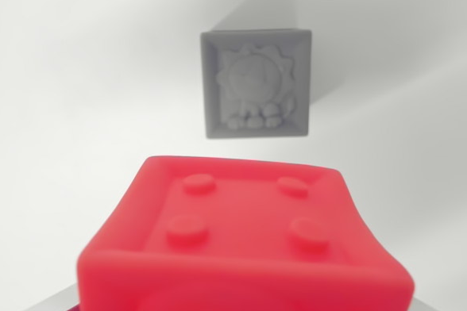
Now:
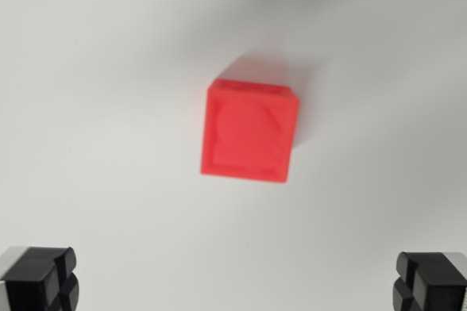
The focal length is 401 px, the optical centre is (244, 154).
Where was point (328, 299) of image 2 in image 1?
out of view
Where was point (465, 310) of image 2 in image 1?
out of view
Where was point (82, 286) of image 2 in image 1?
out of view
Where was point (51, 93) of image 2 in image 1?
[17, 220]
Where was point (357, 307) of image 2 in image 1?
out of view
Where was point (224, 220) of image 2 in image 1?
out of view
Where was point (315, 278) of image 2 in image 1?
out of view
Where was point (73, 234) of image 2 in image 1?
out of view
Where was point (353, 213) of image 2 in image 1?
out of view
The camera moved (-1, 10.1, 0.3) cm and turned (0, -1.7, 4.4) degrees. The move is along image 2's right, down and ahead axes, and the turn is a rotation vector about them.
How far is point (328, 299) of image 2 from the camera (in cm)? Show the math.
Match in image 1: out of view, so can't triangulate
Estimated depth ≈ 33.6 cm
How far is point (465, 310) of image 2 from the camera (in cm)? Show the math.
Match in image 1: out of view, so can't triangulate
Estimated depth ≈ 8.9 cm
